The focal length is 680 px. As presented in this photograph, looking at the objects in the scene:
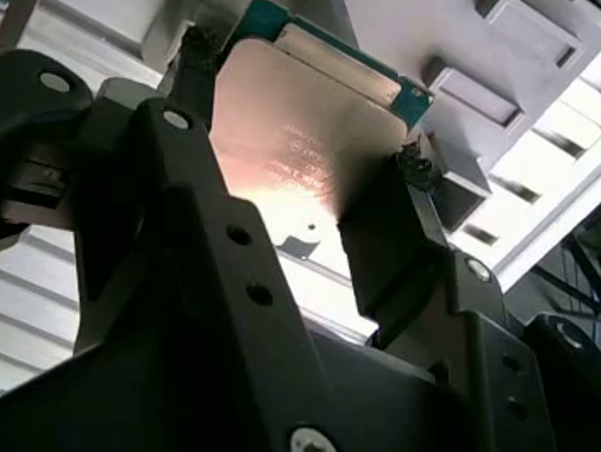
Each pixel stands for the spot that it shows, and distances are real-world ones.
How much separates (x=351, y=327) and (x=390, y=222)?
1.223 feet

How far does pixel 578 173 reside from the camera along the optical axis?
17.12 inches

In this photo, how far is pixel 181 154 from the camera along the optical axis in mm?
99

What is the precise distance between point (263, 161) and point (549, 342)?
0.066 meters

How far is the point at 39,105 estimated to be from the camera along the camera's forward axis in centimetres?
9.5

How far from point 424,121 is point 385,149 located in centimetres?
25.8

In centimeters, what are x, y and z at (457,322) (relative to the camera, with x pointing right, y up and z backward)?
(2.3, -1.4, -10.5)

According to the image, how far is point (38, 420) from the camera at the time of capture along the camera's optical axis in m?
0.061

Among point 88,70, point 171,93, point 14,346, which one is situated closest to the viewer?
point 171,93

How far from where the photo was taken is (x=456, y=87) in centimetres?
37.4

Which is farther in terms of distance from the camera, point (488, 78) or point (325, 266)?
point (325, 266)

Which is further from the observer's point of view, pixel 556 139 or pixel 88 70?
pixel 556 139

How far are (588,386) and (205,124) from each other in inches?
2.89

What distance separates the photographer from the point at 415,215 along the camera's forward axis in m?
0.133

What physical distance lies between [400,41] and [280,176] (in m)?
0.243

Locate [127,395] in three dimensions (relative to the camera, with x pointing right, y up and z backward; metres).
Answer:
(-0.018, -0.017, -0.068)

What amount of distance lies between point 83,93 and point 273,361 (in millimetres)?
57

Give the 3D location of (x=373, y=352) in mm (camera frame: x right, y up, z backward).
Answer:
(10, -17, -93)

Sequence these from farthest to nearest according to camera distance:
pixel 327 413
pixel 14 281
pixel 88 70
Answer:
1. pixel 14 281
2. pixel 88 70
3. pixel 327 413

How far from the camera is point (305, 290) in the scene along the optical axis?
0.480m

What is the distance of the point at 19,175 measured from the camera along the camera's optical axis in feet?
0.321

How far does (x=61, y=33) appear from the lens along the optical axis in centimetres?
35.5

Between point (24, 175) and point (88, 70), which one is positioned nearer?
point (24, 175)
